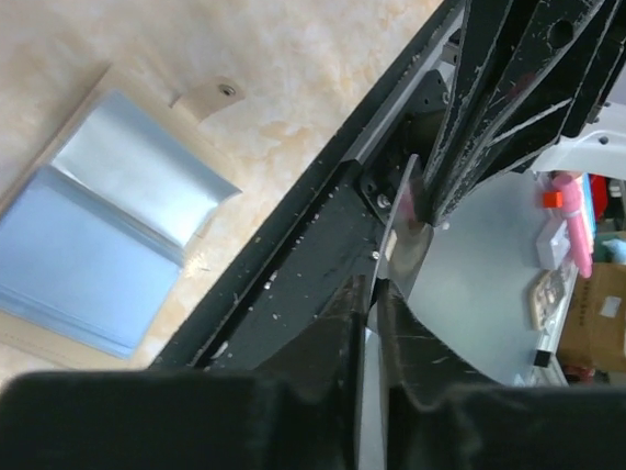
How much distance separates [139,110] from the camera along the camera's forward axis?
11.15 inches

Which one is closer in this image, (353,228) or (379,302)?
(379,302)

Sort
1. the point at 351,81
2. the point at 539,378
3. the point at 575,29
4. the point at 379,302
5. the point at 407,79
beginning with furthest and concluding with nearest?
the point at 539,378, the point at 407,79, the point at 351,81, the point at 575,29, the point at 379,302

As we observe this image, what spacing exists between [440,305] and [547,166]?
0.214m

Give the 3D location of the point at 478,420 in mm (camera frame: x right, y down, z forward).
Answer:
(11, 12, 30)

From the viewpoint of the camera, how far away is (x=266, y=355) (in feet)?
1.223

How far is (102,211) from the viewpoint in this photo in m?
0.279

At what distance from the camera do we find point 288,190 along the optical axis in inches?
15.51

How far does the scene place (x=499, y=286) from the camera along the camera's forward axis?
0.652 meters

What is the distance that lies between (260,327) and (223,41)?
0.211 meters

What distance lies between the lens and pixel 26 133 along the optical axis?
0.264m

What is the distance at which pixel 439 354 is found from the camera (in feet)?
0.277

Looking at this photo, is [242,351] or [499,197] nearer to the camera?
[242,351]

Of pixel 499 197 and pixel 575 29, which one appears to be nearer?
pixel 575 29

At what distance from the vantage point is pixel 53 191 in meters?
0.262

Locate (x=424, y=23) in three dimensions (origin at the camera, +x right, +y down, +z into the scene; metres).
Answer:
(0.127, -0.240, 0.523)

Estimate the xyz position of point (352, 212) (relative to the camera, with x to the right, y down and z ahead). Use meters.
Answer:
(0.037, -0.021, 0.437)

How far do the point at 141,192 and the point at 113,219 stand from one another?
2.3 centimetres

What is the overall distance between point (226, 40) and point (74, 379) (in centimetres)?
34.7

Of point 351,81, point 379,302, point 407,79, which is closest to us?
point 379,302

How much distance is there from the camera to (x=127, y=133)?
284 millimetres

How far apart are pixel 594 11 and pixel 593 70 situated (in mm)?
39

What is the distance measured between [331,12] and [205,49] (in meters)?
0.143
